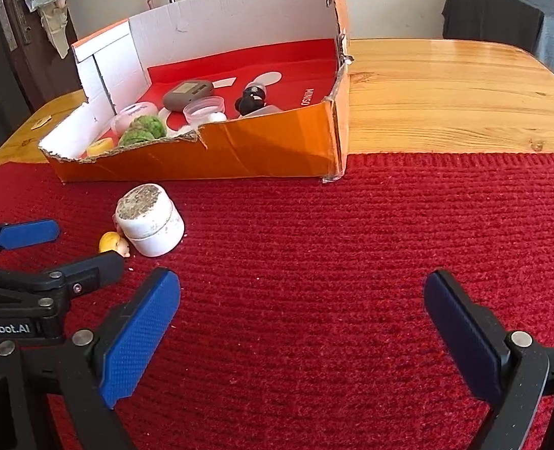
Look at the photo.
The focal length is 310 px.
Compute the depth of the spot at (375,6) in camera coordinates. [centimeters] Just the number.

96.3

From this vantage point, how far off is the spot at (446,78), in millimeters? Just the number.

271

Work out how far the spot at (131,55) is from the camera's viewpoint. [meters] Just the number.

0.336

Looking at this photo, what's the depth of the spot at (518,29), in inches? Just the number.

18.2

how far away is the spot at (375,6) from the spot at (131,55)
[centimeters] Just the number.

106.1

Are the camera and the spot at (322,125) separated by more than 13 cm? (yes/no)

yes

